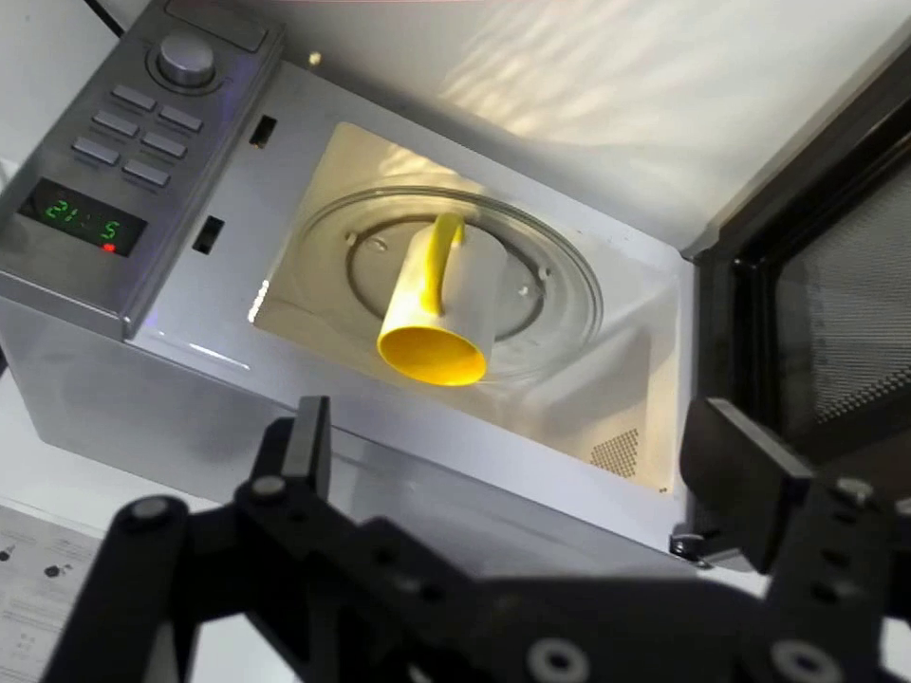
The round knob is the target; the vertical direction the mug needs to travel in the image is up.
Carrying the mug to the round knob means a horizontal move to the left in the frame.
